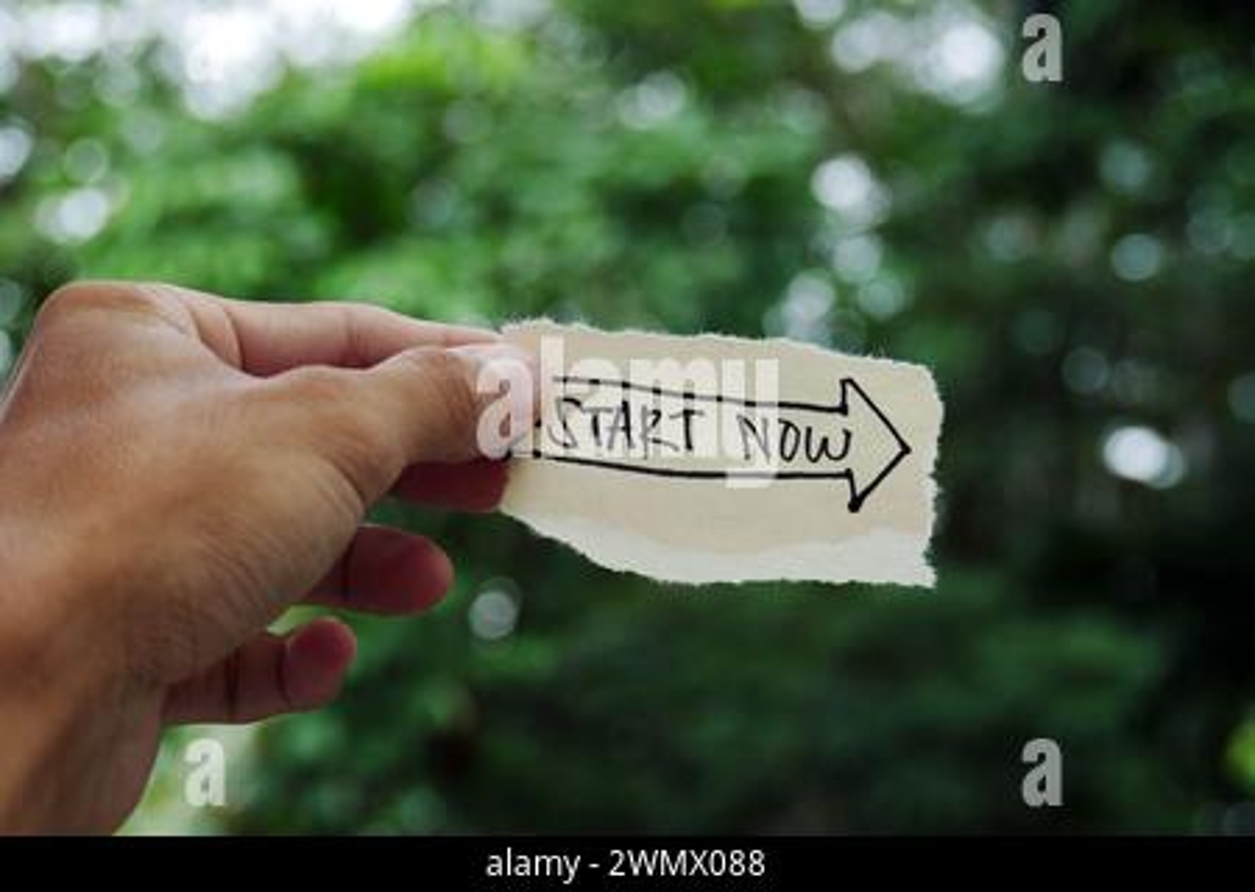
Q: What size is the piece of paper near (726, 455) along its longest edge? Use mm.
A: Best guess, 85 millimetres.
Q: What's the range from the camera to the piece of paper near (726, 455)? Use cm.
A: Its depth is about 51 centimetres.
